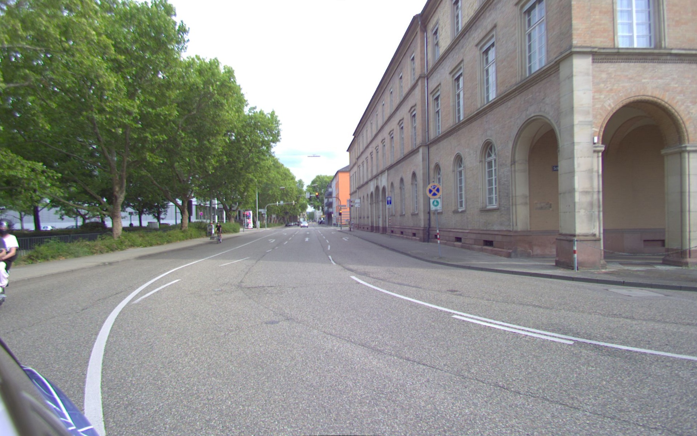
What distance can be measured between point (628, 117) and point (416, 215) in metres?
13.1

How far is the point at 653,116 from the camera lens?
11.3 m

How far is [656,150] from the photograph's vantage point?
43.8 ft

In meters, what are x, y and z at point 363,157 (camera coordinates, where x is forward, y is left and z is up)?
(46.32, -2.58, 7.30)

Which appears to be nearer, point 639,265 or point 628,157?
point 639,265

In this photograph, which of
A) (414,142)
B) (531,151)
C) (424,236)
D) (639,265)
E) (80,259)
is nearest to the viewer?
(639,265)

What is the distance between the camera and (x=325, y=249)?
20287mm

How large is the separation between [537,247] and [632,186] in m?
4.19

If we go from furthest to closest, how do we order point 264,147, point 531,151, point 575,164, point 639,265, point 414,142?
1. point 264,147
2. point 414,142
3. point 531,151
4. point 639,265
5. point 575,164

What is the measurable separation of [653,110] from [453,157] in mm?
8657

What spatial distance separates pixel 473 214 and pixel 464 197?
1457 mm

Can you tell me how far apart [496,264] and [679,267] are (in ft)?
15.4

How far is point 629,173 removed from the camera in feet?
43.8

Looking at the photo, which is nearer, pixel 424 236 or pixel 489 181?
pixel 489 181

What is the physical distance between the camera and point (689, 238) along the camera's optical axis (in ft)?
33.4

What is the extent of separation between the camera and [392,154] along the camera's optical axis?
31571 mm

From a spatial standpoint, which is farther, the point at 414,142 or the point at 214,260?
the point at 414,142

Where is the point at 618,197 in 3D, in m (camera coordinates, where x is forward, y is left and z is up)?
(13.32, -10.12, 0.69)

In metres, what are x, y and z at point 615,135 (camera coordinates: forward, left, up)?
(12.99, -9.78, 2.84)

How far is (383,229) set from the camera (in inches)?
1388

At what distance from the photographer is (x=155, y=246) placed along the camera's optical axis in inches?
1007

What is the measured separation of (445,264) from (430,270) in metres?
1.27

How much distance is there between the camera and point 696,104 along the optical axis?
33.4ft
